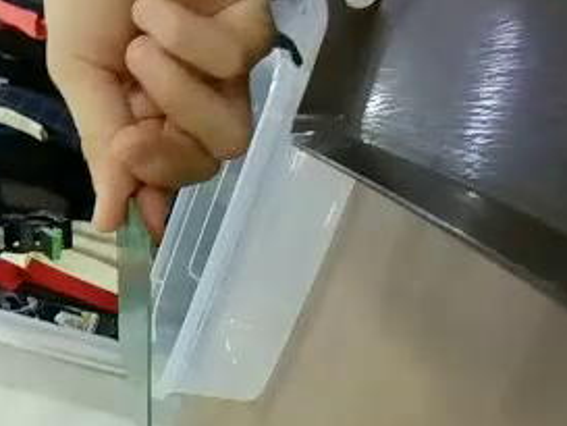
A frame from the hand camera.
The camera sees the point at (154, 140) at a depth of 10.7 in.
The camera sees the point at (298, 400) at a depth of 24.1 in.
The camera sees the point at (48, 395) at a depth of 72.9 in.
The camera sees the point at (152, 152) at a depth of 10.7 in.
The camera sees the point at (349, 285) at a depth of 23.6 in.
